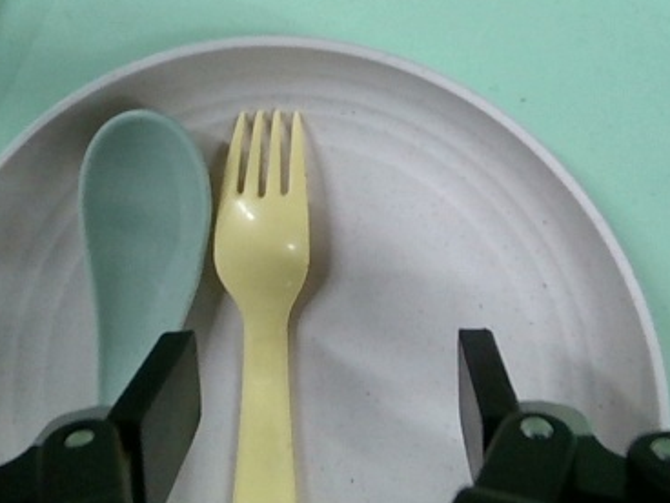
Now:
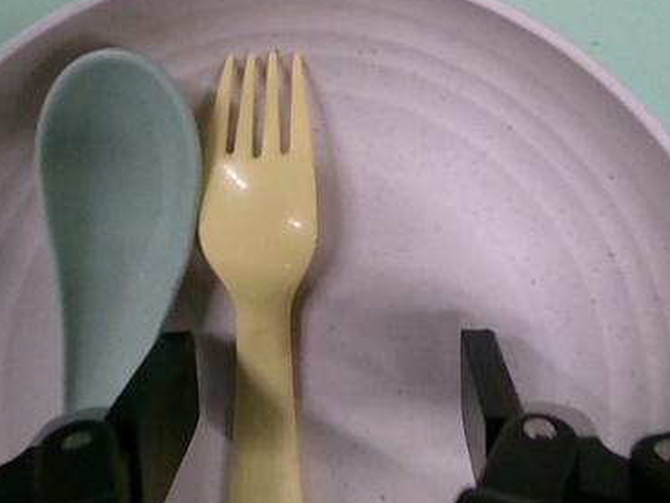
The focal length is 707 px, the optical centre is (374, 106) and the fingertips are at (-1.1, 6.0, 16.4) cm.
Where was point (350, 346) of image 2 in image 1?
[334, 353]
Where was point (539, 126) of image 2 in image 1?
[487, 178]
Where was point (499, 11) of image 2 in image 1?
[453, 91]
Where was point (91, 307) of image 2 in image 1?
[121, 314]
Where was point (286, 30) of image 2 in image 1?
[283, 93]
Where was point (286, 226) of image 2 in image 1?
[285, 252]
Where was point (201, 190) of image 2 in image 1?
[212, 223]
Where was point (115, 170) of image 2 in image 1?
[142, 206]
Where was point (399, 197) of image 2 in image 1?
[372, 232]
